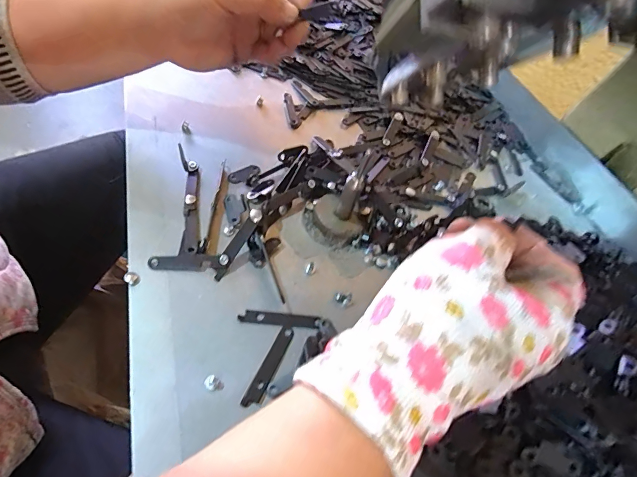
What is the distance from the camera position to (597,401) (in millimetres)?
245

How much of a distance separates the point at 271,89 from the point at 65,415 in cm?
38.0

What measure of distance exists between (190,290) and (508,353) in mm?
178

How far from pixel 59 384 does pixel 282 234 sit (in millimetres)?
363

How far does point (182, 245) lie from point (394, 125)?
23.7 cm

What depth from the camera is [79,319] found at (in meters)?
0.549

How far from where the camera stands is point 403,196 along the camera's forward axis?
0.343m

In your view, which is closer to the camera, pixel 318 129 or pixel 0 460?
pixel 0 460

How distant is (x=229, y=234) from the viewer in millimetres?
285

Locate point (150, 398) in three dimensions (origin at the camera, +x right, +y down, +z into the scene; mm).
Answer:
(-90, 85, 207)

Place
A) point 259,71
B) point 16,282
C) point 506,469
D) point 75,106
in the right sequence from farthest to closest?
point 75,106, point 259,71, point 16,282, point 506,469

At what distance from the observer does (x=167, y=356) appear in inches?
8.77

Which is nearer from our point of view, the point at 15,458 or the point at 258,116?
the point at 15,458

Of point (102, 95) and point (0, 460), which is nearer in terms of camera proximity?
point (0, 460)

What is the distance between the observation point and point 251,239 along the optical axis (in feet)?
0.917

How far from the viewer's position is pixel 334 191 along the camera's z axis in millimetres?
320

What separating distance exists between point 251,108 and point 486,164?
0.760 ft

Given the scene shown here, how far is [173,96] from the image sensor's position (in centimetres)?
36.4

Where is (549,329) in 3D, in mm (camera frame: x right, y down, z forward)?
(88, 35, 166)

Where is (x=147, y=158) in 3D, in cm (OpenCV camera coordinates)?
(-13.7, -6.4, 31.0)

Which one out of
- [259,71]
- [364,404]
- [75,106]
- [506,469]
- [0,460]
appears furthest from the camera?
[75,106]

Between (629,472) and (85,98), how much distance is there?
1.741 metres

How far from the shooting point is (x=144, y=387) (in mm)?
209
